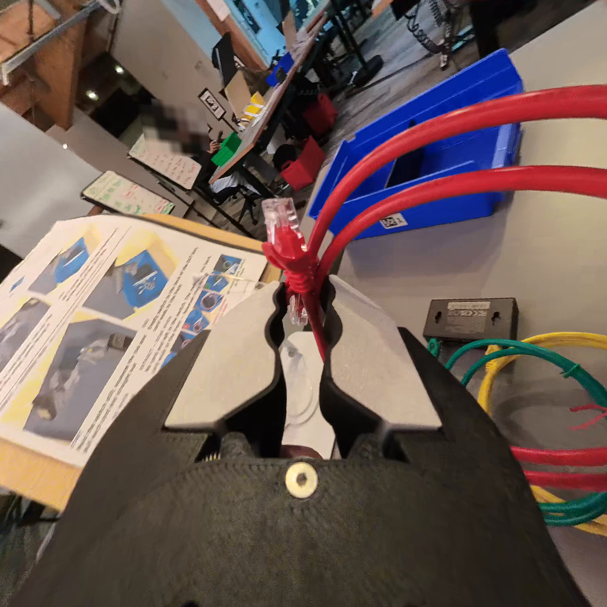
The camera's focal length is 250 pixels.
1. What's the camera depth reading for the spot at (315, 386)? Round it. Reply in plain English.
Relative to the camera, the spot at (315, 386) sits at a depth of 0.40 m.
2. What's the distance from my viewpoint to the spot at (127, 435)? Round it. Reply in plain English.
Measured from the camera, the spot at (127, 435) is 0.06 m away.
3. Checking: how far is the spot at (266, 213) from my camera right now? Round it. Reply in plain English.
The spot at (266, 213) lies at roughly 0.10 m from the camera.
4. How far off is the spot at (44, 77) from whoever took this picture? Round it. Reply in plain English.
From where the picture was taken, the spot at (44, 77) is about 4.60 m away.
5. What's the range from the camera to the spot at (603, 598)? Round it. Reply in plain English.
The spot at (603, 598) lies at roughly 0.17 m from the camera.
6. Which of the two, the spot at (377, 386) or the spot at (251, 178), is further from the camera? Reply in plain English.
Of the pair the spot at (377, 386) and the spot at (251, 178), the one farther out is the spot at (251, 178).
